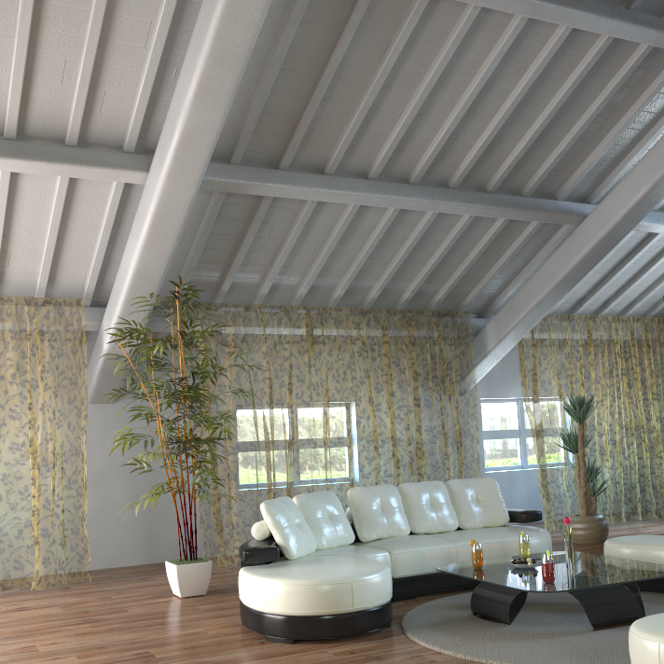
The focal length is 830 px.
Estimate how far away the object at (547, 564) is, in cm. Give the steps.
Endpoints: (548, 549), (549, 583)
Actual size ≈ 19.5 cm
Size in the image = √((549 − 548)² + (583 − 549)²) = 34 px
Distance from the camera = focal length × actual size / size in the image = 830 × 19.5 / 34 = 476.0 cm
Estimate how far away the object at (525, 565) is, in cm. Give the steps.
Endpoints: (510, 563), (541, 563)
Actual size ≈ 19.9 cm
Size in the image = 541 − 510 = 31 px
Distance from the camera = focal length × actual size / size in the image = 830 × 19.9 / 31 = 532.8 cm
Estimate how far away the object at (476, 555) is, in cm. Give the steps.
Endpoints: (473, 538), (477, 569)
Actual size ≈ 20.0 cm
Size in the image = √((477 − 473)² + (569 − 538)²) = 31 px
Distance from the camera = focal length × actual size / size in the image = 830 × 20.0 / 31 = 535.5 cm
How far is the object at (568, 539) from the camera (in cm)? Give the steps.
Endpoints: (567, 516), (570, 569)
Actual size ≈ 34.0 cm
Size in the image = √((570 − 567)² + (569 − 516)²) = 53 px
Distance from the camera = focal length × actual size / size in the image = 830 × 34.0 / 53 = 532.5 cm
